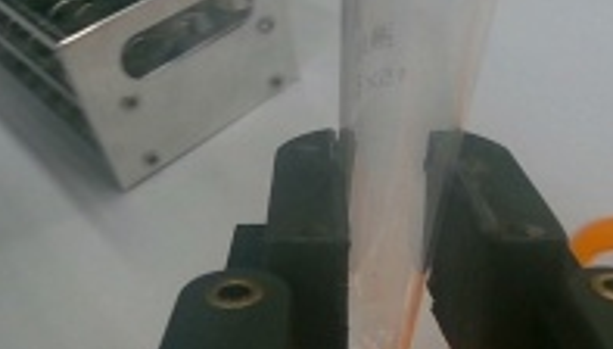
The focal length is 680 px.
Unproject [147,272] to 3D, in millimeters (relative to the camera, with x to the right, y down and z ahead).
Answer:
(-60, 38, 260)

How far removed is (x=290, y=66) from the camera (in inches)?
12.75

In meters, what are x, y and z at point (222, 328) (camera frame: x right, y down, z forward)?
(-0.008, 0.015, 0.066)

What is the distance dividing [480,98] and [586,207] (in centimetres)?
7.6

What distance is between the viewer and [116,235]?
276 millimetres

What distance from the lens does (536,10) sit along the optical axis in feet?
1.137

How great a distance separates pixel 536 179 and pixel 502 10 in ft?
0.406

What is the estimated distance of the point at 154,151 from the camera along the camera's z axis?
0.292 meters

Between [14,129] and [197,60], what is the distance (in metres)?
0.112

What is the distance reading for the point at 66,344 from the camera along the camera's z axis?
0.242m

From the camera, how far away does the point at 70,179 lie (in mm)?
303

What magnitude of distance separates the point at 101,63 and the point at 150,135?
40mm

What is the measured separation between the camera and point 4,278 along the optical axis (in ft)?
0.879

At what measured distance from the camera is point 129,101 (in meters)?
0.273

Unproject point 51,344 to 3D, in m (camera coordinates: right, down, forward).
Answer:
(-0.091, 0.061, 0.243)

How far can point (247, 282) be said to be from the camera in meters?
0.073

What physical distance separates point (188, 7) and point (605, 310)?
0.758 feet
